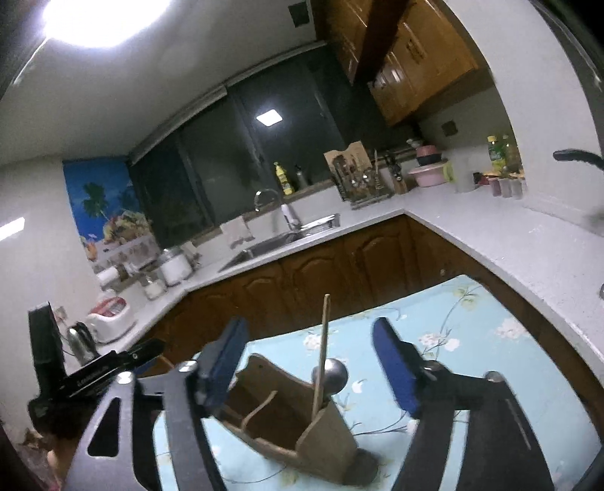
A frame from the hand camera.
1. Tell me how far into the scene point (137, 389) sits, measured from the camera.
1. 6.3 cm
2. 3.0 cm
1
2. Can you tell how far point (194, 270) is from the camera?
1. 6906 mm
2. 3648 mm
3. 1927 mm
3
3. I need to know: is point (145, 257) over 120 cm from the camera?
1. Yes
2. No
1
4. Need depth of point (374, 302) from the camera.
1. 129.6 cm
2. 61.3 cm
1
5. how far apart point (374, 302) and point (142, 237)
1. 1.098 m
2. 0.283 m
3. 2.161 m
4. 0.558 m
3
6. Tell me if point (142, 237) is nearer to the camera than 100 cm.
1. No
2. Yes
1
